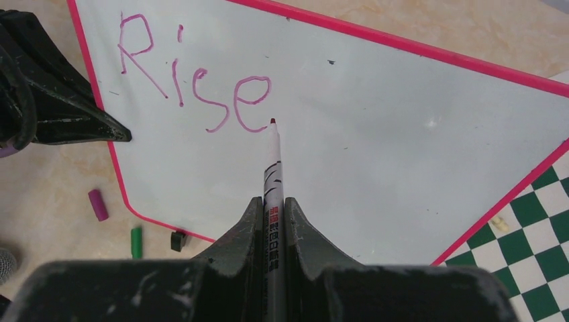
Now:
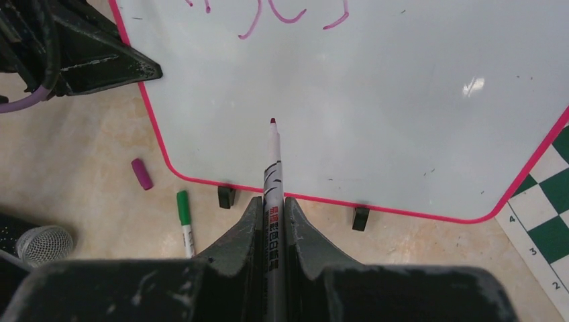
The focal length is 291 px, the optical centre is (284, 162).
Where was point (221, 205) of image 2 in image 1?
[172, 247]
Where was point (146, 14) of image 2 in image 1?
[122, 93]
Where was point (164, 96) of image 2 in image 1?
[130, 155]
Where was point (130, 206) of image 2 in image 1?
[82, 234]
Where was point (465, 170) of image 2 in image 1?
[384, 255]
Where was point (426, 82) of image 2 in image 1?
[359, 194]
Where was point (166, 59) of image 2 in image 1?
[137, 127]
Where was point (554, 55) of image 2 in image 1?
[451, 198]
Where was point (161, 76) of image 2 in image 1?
[130, 139]
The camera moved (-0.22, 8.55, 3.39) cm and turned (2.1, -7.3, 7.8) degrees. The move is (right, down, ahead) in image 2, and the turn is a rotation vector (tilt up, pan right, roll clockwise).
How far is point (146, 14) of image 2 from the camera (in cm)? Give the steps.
In image 1: (122, 93)
Lens distortion: small
With the camera's turn undone = (122, 93) rotated by (-2.1, 7.3, -7.8) degrees = (162, 127)
Disparity in y = 127 - 14 = 113 px
Pixels from centre = 127 - 162 = -35 px
Depth = (focal length * move down - pixels from centre * move ahead) / disparity = (291 * 8.55 - (-35) * 3.39) / 113 = (2488.05 - (-118.65)) / 113 = 2606.7 / 113 = 23.1 cm
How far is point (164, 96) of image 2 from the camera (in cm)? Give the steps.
In image 1: (130, 155)
Lens distortion: small
With the camera's turn undone = (130, 155) rotated by (-2.1, 7.3, -7.8) degrees = (176, 183)
Disparity in y = 183 - 96 = 87 px
Pixels from centre = 183 - 162 = 21 px
Depth = (focal length * move down - pixels from centre * move ahead) / disparity = (291 * 8.55 - 21 * 3.39) / 87 = (2488.05 - 71.19) / 87 = 2416.86 / 87 = 27.8 cm
